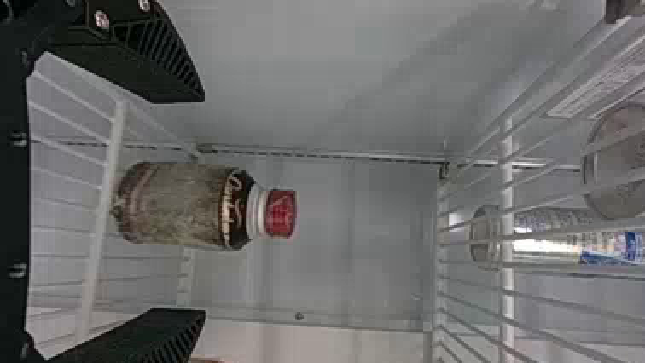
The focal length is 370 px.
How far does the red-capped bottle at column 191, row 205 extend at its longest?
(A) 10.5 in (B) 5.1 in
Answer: (B)
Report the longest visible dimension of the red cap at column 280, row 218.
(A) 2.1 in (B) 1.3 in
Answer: (B)
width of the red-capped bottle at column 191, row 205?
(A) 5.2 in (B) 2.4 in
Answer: (B)
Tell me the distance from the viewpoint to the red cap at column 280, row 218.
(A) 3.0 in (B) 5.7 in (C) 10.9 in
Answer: (C)
